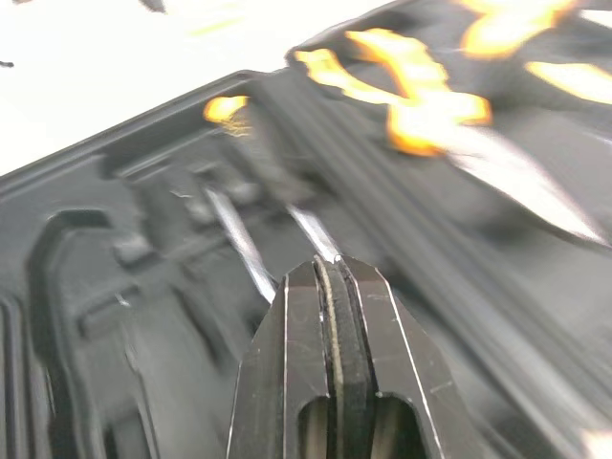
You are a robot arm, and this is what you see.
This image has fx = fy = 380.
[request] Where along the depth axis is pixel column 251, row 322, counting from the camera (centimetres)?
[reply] ~13.3 centimetres
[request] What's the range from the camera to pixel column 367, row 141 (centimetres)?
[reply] ~16.3 centimetres
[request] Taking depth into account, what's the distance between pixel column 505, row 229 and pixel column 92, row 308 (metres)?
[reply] ~0.165 metres
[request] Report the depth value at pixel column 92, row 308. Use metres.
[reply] ~0.154 metres
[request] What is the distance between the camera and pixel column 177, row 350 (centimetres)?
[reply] ~12.9 centimetres
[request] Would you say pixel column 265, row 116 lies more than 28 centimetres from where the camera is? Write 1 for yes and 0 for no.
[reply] 0
